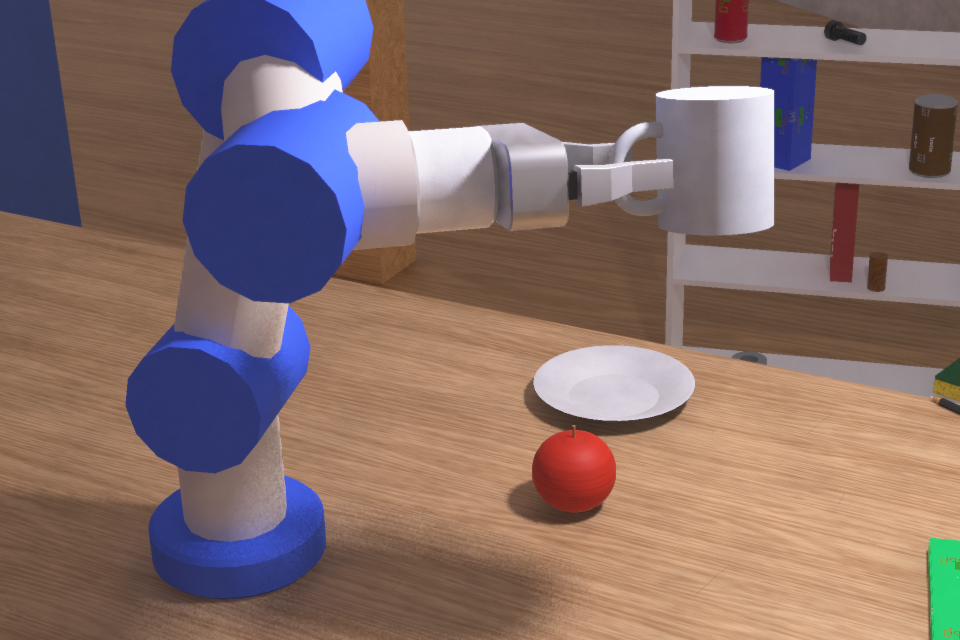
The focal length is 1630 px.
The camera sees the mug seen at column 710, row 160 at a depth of 1.02 meters.
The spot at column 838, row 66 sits 4.57 meters from the camera.
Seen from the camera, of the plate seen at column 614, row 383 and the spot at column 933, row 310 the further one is the spot at column 933, row 310.
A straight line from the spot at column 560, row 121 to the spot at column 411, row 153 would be 3.26 meters long.
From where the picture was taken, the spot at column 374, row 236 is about 0.99 meters away.
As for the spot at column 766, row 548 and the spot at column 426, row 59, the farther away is the spot at column 426, row 59.
